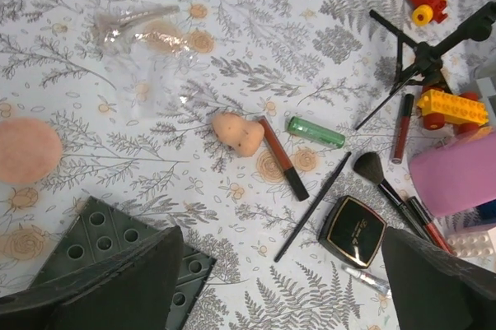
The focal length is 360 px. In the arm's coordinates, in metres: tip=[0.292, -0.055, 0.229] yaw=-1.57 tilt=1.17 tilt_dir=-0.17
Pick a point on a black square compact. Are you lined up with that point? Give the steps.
Black square compact: at (352, 230)
Where the gripper would land if lowered straight down: (203, 264)
Offset right in the image: about 0.159 m
Offset up in the image: about 0.040 m
Image right, in the arm's axes = (cos(yaw), sin(yaw)) = (cos(-1.57), sin(-1.57)) = (0.001, -1.000)
Image up, in the arm's axes = (-sin(yaw), cos(yaw)) = (1.000, 0.001)
Move = offset right * image right + offset up * image up = 0.159 * (0.001, -1.000) + 0.040 * (1.000, 0.001) = (0.040, -0.159) m
Goal = tip + move = (0.292, -0.055) + (0.040, -0.159) = (0.332, -0.214) m
Distance to move = sqrt(0.040^2 + (-0.159)^2) = 0.164 m
Lined up (within 0.02 m)? 0.164 >= 0.02, so no
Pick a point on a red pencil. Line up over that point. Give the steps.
Red pencil: at (283, 158)
Where the gripper would land if lowered straight down: (203, 264)
Offset right in the image: about 0.078 m
Offset up in the image: about 0.116 m
Image right, in the arm's axes = (cos(yaw), sin(yaw)) = (cos(-1.57), sin(-1.57)) = (0.001, -1.000)
Image up, in the arm's axes = (-sin(yaw), cos(yaw)) = (1.000, 0.001)
Move = offset right * image right + offset up * image up = 0.078 * (0.001, -1.000) + 0.116 * (1.000, 0.001) = (0.116, -0.078) m
Goal = tip + move = (0.292, -0.055) + (0.116, -0.078) = (0.408, -0.133) m
Distance to move = sqrt(0.116^2 + (-0.078)^2) = 0.140 m
Lined up before the move (within 0.02 m)? 0.140 >= 0.02, so no
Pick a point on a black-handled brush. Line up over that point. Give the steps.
Black-handled brush: at (382, 182)
Where the gripper would land if lowered straight down: (203, 264)
Offset right in the image: about 0.209 m
Offset up in the image: about 0.104 m
Image right, in the arm's axes = (cos(yaw), sin(yaw)) = (cos(-1.57), sin(-1.57)) = (0.001, -1.000)
Image up, in the arm's axes = (-sin(yaw), cos(yaw)) = (1.000, 0.001)
Move = offset right * image right + offset up * image up = 0.209 * (0.001, -1.000) + 0.104 * (1.000, 0.001) = (0.104, -0.209) m
Goal = tip + move = (0.292, -0.055) + (0.104, -0.209) = (0.396, -0.264) m
Distance to move = sqrt(0.104^2 + (-0.209)^2) = 0.233 m
Lined up before the move (within 0.02 m)? 0.233 >= 0.02, so no
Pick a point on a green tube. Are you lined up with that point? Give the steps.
Green tube: at (315, 132)
Where the gripper would land if lowered straight down: (203, 264)
Offset right in the image: about 0.115 m
Offset up in the image: about 0.151 m
Image right, in the arm's axes = (cos(yaw), sin(yaw)) = (cos(-1.57), sin(-1.57)) = (0.001, -1.000)
Image up, in the arm's axes = (-sin(yaw), cos(yaw)) = (1.000, 0.001)
Move = offset right * image right + offset up * image up = 0.115 * (0.001, -1.000) + 0.151 * (1.000, 0.001) = (0.151, -0.115) m
Goal = tip + move = (0.292, -0.055) + (0.151, -0.115) = (0.443, -0.170) m
Distance to move = sqrt(0.151^2 + (-0.115)^2) = 0.190 m
Lined up (within 0.02 m)? 0.190 >= 0.02, so no
